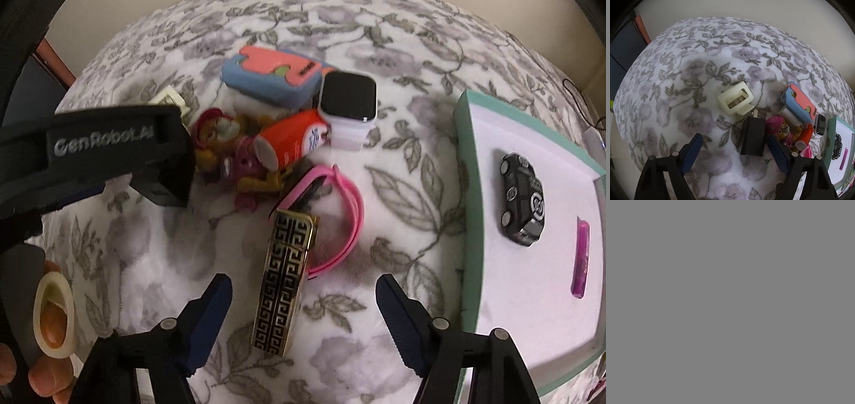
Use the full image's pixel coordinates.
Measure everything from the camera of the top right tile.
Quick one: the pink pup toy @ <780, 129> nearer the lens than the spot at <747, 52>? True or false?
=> True.
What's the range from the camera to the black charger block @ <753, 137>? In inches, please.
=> 4.5 inches from the camera.
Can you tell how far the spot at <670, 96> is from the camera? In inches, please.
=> That's 6.6 inches.
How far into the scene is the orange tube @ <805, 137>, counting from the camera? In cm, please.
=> Approximately 11.0 centimetres.
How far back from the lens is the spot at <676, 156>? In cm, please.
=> Its depth is about 6.0 centimetres.
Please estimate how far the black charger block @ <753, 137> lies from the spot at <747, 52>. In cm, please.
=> It's about 19.6 centimetres.
